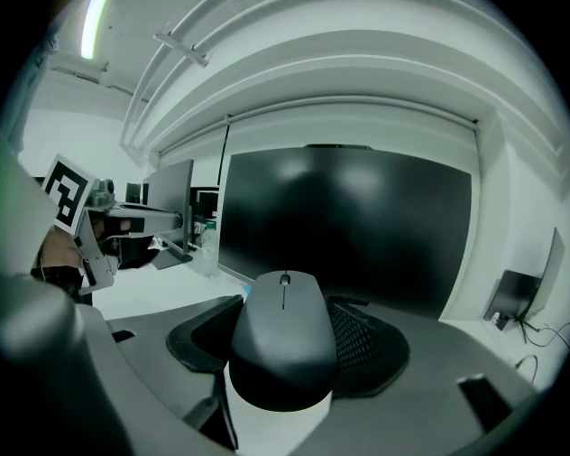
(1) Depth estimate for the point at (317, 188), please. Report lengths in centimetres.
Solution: 23.3 cm.
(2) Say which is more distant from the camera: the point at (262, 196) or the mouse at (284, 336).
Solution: The point at (262, 196).
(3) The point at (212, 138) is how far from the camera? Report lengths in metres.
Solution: 1.030 m.
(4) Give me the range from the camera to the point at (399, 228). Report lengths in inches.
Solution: 7.0 in.
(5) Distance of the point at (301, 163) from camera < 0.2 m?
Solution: No.
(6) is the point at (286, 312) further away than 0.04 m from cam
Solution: Yes.
